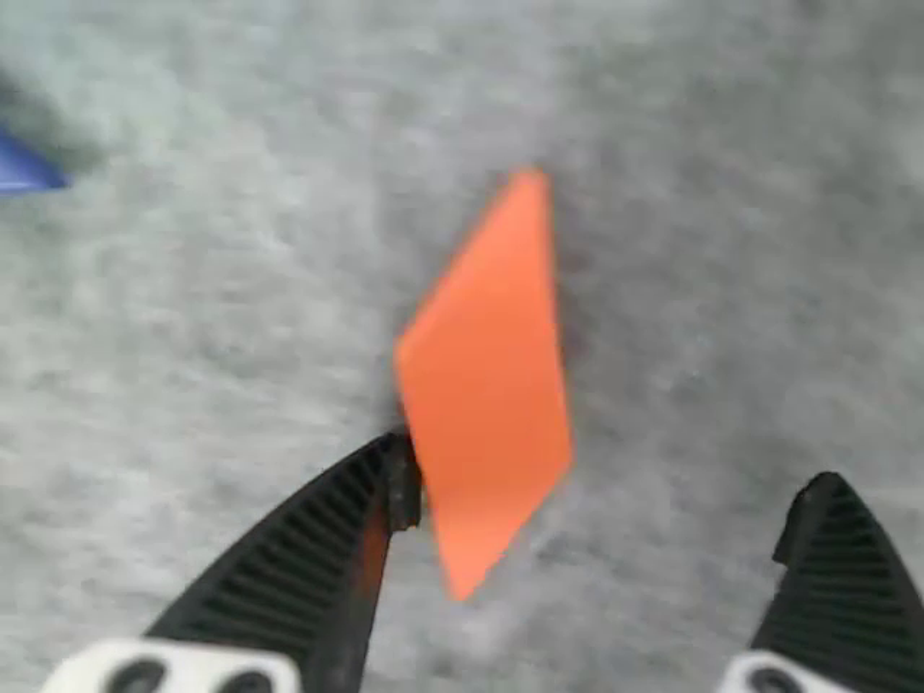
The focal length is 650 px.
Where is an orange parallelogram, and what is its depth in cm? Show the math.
Location: (488, 387)
Endpoints: (399, 392), (563, 378)
Size in pixels = √((563 − 399)² + (392 − 378)²) = 165 px
True size ≈ 2.8 cm
Depth = focal length × true size / size in pixels = 650 × 2.8 / 165 = 11.0 cm
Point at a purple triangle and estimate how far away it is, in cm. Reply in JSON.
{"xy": [22, 166], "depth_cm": 9.6}
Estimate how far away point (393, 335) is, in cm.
11.0
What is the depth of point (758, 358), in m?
0.11
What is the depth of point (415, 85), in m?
0.10
